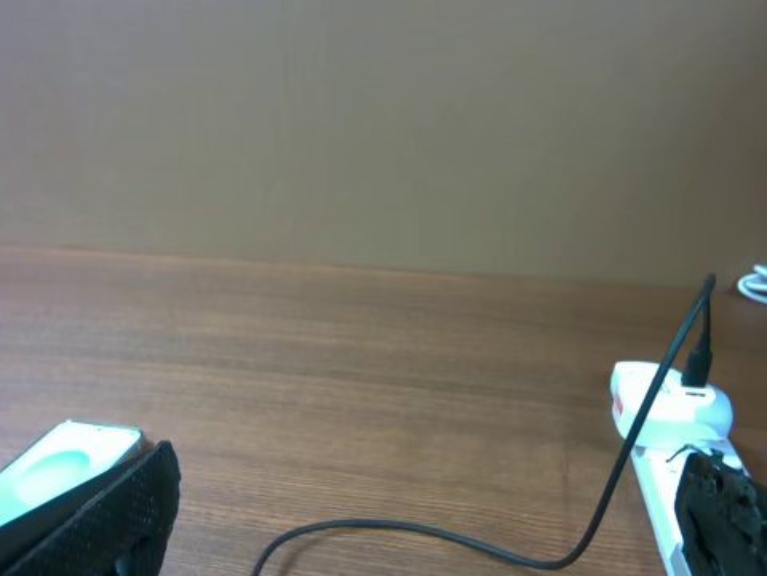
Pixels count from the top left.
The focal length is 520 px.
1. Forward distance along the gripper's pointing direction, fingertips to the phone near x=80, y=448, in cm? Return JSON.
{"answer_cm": 19.3}
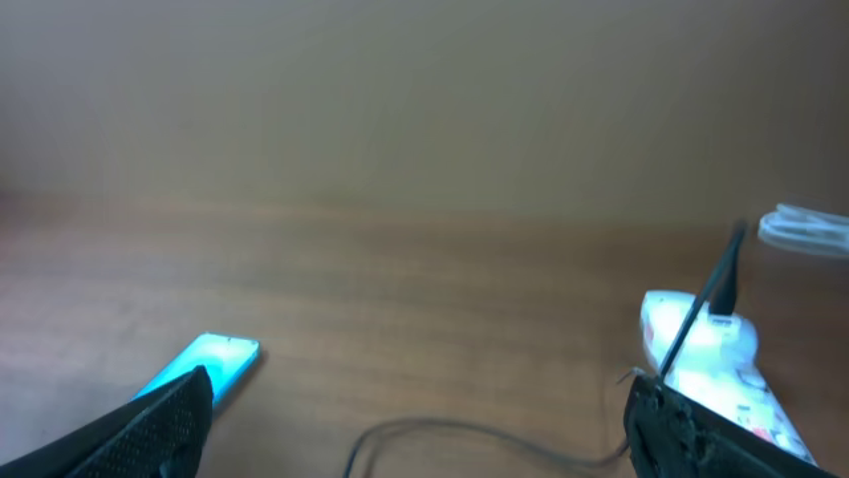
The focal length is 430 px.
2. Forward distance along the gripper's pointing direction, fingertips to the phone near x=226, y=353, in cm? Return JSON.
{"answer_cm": 22.7}
